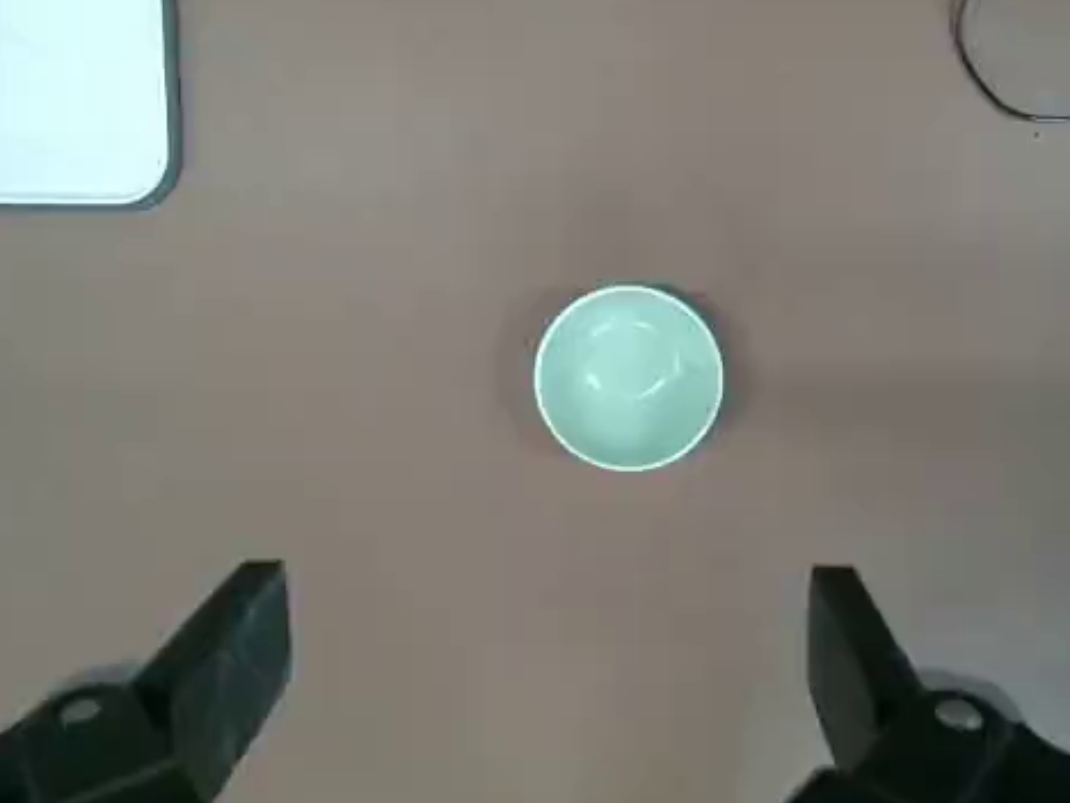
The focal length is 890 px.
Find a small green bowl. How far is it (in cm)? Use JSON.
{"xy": [629, 364], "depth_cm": 60.8}
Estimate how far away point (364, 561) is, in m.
0.646
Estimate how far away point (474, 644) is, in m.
0.648
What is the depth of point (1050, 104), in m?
0.589
